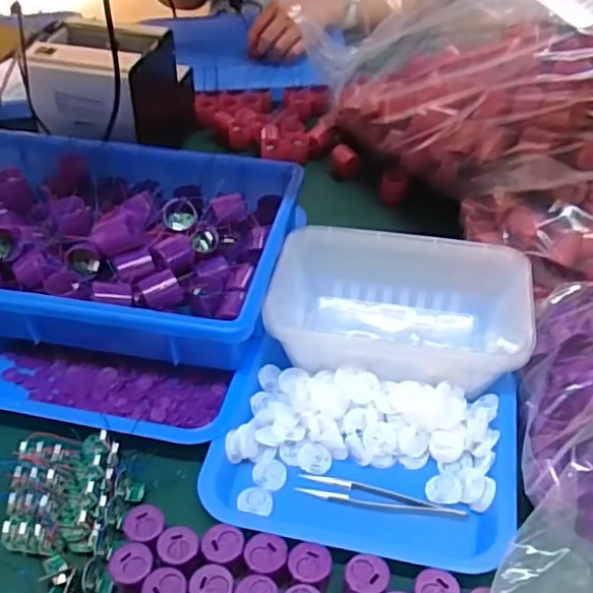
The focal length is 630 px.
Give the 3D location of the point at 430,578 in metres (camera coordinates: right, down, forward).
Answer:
(0.087, 0.181, 0.389)

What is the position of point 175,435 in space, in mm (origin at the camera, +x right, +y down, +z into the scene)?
(-91, 105, 465)

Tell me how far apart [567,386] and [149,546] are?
0.322 meters

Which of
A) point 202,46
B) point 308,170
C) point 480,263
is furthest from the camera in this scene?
point 202,46

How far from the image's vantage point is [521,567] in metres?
0.356

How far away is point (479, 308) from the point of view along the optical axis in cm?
59.0

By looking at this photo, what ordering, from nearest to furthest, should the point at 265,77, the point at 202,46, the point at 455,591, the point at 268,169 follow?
the point at 455,591 < the point at 268,169 < the point at 265,77 < the point at 202,46

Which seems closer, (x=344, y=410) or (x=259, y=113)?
(x=344, y=410)

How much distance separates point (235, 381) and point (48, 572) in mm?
199

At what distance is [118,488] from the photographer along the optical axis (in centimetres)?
45.6

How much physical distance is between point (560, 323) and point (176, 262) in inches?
12.62

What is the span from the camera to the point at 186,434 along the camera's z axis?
0.469m

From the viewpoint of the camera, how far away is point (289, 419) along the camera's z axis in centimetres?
50.6

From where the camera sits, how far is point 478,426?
0.479m

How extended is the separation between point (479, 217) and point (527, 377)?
0.197 meters

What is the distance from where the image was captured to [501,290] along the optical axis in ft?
1.866

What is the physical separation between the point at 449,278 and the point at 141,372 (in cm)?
29.1

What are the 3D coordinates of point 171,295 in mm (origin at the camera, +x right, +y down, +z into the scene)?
(-106, 1, 538)

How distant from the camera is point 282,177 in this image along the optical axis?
0.659m

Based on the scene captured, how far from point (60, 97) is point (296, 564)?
58.4 centimetres

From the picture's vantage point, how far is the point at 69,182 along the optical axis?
67.5cm

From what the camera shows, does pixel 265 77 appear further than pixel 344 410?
Yes

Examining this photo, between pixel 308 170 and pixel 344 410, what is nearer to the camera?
pixel 344 410
